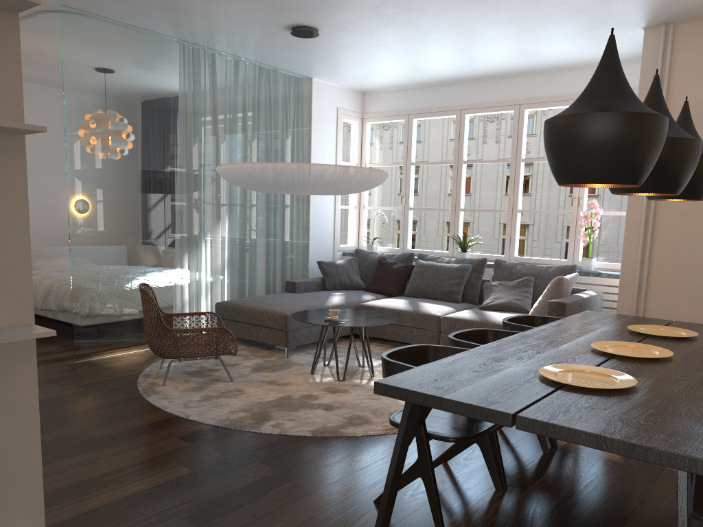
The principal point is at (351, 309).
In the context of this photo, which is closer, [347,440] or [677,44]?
[347,440]

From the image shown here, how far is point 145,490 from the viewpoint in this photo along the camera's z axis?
2.78 m

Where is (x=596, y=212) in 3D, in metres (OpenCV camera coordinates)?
(2.36, -0.93, 5.85)

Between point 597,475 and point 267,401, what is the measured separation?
212 centimetres

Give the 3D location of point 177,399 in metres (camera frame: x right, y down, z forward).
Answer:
(-1.18, 0.61, 4.10)

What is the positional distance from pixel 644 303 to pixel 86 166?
4662 mm

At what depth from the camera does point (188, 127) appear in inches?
221

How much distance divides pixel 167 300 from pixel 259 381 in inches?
63.9

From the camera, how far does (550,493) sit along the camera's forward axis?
2890 mm

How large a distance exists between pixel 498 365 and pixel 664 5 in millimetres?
3298

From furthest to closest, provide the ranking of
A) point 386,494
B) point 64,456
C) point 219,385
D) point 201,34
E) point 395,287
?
point 395,287, point 201,34, point 219,385, point 64,456, point 386,494

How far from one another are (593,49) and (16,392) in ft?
18.5

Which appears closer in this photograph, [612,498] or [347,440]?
[612,498]

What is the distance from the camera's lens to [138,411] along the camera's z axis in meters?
3.87

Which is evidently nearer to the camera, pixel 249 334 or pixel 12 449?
pixel 12 449

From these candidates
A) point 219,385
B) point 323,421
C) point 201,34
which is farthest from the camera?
point 201,34

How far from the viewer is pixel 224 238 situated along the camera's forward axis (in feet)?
20.1

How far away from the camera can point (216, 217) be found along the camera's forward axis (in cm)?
601

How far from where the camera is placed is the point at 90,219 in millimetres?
4986

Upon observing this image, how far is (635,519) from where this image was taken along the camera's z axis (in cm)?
265

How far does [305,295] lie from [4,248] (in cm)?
527

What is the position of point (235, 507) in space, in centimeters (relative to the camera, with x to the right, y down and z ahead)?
(-51, 87, 266)

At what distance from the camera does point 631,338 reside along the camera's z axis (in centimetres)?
321
